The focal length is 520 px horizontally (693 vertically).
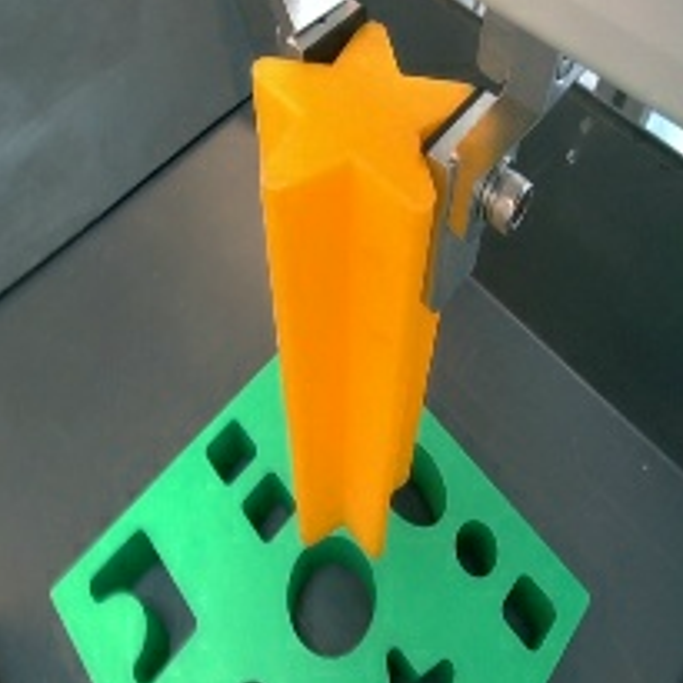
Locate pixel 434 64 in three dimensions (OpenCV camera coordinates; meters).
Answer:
(0.071, -0.158, 0.391)

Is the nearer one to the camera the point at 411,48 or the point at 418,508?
the point at 418,508

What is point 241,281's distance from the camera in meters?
0.460

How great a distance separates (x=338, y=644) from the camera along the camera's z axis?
1.113 feet

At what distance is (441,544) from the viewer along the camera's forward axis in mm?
319

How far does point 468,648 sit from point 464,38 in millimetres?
298

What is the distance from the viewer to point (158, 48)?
19.34 inches

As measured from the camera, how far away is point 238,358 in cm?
42.9

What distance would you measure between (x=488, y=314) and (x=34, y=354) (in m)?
0.379

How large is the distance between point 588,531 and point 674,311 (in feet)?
0.428

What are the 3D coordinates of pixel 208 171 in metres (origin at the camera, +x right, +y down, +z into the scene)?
(-0.131, -0.126, 0.514)

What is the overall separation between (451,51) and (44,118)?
1.140 ft

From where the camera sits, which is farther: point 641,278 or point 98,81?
point 98,81

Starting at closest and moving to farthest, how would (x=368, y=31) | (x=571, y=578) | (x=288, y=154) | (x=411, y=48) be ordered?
(x=288, y=154) < (x=368, y=31) < (x=571, y=578) < (x=411, y=48)

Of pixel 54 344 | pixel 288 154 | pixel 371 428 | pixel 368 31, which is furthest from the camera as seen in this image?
pixel 54 344

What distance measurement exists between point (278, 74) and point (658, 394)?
1.193ft

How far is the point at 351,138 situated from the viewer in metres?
0.113

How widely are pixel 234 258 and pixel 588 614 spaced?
0.351 m

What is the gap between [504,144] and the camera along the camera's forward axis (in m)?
0.105

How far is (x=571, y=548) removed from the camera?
36.6 cm

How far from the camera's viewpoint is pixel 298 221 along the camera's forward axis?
11.3 cm

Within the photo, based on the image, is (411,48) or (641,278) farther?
(411,48)

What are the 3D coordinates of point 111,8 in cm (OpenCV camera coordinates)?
(-20.3, -22.1, 45.8)
